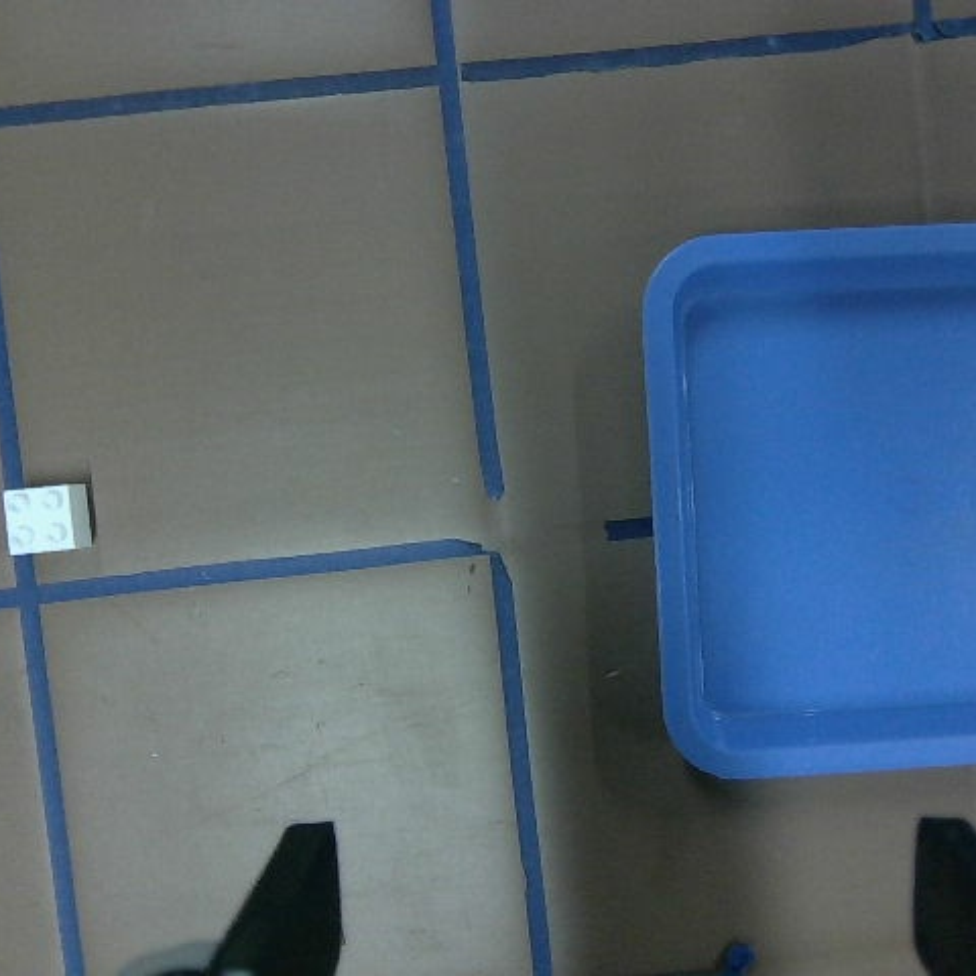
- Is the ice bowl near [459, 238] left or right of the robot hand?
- not visible
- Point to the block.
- [49, 519]
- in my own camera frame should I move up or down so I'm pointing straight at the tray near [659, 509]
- up
